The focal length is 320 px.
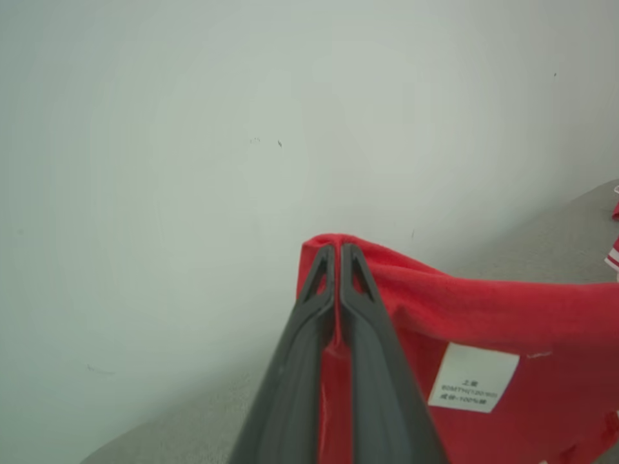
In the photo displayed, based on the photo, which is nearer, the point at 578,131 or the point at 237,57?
the point at 237,57

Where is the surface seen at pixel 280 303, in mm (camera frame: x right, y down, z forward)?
(-46, 113, 506)

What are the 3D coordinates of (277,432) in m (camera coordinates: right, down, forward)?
(-0.005, 0.033, 0.053)

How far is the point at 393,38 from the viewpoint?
0.440m

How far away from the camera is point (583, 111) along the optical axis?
0.561m

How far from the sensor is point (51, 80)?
0.355m

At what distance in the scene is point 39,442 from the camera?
473 millimetres

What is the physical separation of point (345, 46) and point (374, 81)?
2.51 inches

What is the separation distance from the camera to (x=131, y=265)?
0.435 meters

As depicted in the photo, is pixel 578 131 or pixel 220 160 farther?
pixel 578 131

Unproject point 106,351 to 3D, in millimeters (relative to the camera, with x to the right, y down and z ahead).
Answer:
(-288, 170, 460)

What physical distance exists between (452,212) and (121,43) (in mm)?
539

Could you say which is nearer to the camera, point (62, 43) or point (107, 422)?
point (62, 43)

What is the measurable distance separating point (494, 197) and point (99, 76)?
2.066 feet

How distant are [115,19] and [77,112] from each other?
4.57 inches

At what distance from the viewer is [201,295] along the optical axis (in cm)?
47.1

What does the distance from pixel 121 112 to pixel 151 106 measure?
35mm

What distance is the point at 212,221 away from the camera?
17.54 inches

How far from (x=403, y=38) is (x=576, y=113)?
0.401 metres

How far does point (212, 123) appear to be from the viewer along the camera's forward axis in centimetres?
41.0

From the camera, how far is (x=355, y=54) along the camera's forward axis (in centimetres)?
43.3
